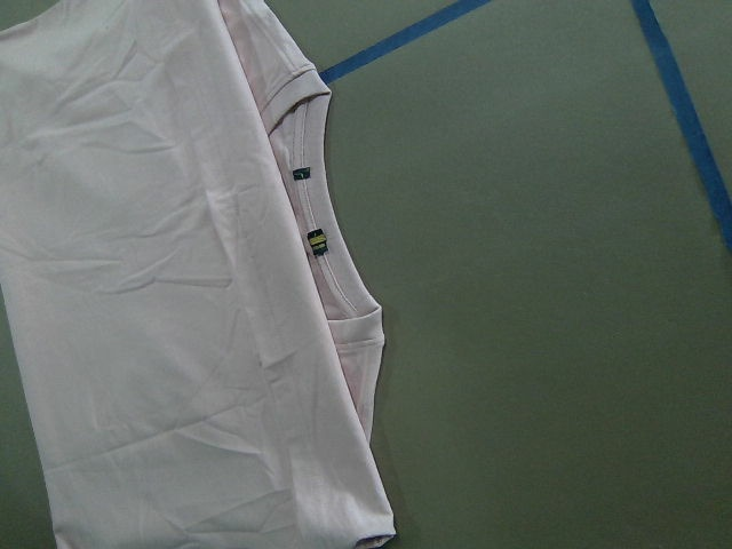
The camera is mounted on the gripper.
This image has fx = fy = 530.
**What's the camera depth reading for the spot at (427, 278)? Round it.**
34 cm

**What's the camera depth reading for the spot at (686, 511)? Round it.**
29 cm

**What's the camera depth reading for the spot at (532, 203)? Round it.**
32 cm

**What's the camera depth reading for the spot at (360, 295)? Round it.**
36 cm

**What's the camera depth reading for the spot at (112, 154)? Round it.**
43 cm

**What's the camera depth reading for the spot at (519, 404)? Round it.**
32 cm

